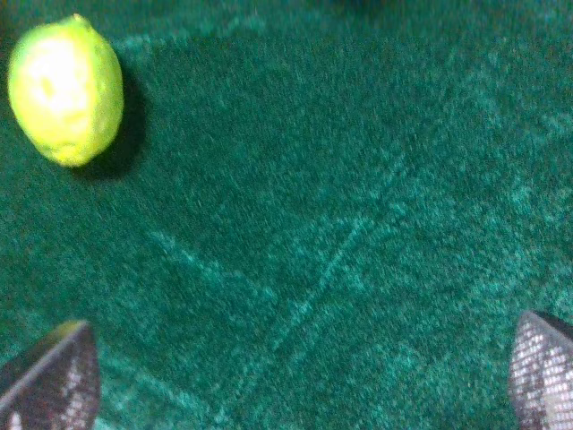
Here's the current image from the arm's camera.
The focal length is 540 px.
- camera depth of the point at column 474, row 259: 399 mm
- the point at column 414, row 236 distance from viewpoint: 394 mm
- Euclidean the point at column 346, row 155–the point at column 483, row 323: 161 mm
